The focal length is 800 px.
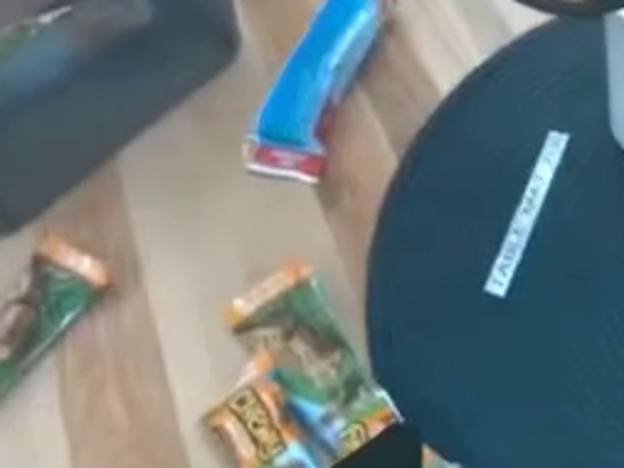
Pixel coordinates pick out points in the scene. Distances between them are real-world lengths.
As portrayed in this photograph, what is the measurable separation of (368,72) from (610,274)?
0.178 m

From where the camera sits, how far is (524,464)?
30.1 centimetres

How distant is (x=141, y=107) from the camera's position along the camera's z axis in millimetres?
445

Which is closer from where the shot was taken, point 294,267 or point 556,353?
point 556,353

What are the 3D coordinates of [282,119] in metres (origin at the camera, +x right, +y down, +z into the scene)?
(-0.012, -0.055, 0.412)

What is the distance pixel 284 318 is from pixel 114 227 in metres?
0.114

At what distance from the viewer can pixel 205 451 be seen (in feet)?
1.108

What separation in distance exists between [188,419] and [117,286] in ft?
0.268

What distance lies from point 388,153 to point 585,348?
0.475 feet

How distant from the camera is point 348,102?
43.5 cm

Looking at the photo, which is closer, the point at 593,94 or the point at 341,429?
the point at 341,429

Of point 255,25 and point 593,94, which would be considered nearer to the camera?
point 593,94

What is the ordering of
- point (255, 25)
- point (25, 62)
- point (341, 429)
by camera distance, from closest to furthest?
point (341, 429) < point (25, 62) < point (255, 25)

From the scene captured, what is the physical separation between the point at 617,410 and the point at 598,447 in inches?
0.71

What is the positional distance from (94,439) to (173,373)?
0.136 feet

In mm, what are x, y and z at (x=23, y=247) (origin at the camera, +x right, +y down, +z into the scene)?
(-135, 8, 424)

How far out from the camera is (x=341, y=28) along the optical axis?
1.436ft

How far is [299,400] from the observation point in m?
0.327

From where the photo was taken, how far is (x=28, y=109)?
39.9cm

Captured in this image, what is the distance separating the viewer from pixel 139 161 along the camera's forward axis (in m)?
0.441

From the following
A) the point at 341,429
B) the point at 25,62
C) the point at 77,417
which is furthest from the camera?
the point at 25,62

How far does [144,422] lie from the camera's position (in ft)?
1.156

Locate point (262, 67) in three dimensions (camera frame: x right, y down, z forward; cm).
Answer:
(-2.4, -9.0, 46.3)
